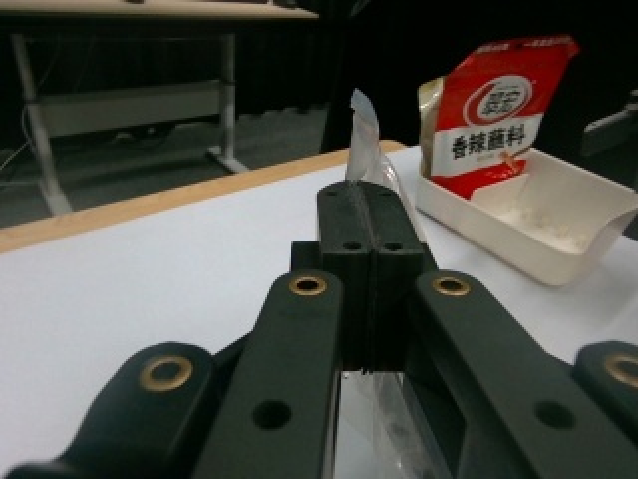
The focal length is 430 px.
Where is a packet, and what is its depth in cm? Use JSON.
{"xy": [483, 104], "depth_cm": 49.0}
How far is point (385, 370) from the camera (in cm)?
9.2
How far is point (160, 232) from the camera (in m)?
0.467
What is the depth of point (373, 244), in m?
0.089
